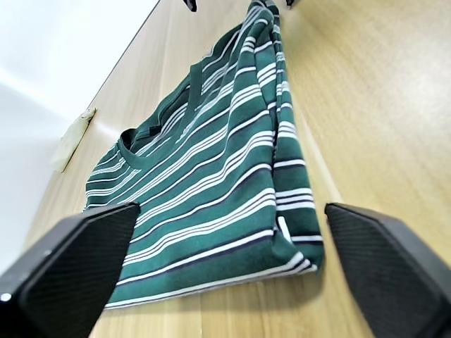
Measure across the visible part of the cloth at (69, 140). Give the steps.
Actual size ≈ 19.2 cm
Endpoints: (54, 170), (87, 109)
Apparent size = √((87 − 54)² + (170 − 109)²) = 69 px
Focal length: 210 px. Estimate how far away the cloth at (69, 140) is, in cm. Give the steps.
Distance from the camera = focal length × actual size / apparent size = 210 × 19.2 / 69 = 58.4 cm
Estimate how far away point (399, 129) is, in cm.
9.3
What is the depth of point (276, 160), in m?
0.114
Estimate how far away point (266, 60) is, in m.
0.151
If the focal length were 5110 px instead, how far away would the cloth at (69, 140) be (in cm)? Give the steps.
Distance from the camera = focal length × actual size / apparent size = 5110 × 19.2 / 69 = 1421.9 cm
